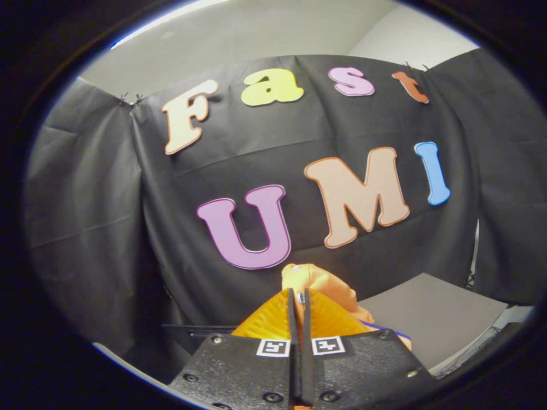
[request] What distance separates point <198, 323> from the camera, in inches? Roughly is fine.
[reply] 22 inches
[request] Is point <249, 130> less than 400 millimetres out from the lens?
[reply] Nope
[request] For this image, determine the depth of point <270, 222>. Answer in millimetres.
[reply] 542 millimetres
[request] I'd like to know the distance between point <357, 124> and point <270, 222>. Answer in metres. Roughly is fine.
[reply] 0.47 metres
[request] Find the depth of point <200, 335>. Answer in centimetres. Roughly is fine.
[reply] 34 centimetres
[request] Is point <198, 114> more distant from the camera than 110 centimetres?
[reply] Nope
